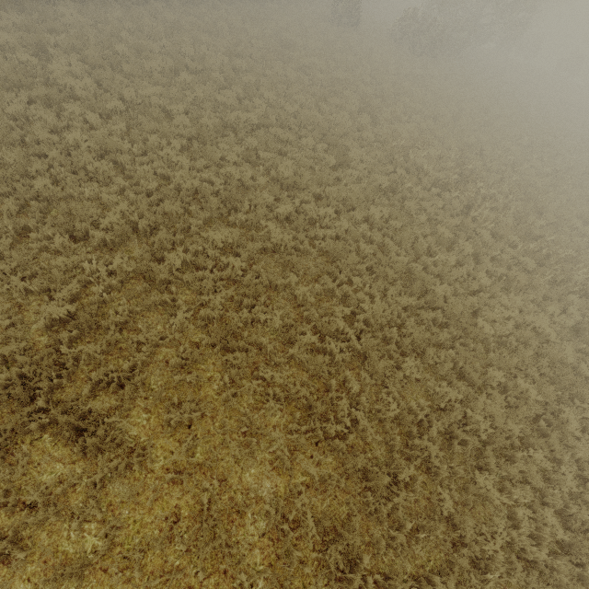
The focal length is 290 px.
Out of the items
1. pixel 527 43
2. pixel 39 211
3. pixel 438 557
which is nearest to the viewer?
pixel 438 557

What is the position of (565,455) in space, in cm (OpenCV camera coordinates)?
(643, 381, 699)

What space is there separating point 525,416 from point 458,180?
37.5ft

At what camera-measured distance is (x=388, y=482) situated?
19.1 feet

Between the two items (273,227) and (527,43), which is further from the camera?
(527,43)

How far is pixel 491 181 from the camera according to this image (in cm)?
1423

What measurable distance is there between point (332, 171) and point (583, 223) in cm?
1356

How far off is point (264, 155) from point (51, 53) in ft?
32.1

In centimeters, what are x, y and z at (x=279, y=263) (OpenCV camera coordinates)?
(-44, -89, 850)

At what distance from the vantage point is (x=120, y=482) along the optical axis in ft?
14.6

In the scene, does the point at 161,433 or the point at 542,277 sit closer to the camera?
the point at 161,433

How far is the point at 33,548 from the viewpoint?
4164 mm

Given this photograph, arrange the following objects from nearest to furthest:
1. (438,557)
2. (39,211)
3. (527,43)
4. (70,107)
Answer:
(438,557)
(39,211)
(70,107)
(527,43)

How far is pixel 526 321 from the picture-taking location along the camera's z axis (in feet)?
30.2

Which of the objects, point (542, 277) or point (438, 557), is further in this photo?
point (542, 277)

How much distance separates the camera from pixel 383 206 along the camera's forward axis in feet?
36.2

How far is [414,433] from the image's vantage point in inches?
251

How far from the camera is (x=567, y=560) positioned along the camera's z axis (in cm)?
558

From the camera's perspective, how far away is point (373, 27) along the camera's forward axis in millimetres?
29859

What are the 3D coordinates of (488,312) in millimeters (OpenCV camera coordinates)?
(5900, 547, 8969)

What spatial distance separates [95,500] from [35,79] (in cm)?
1355

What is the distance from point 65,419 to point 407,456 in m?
6.36
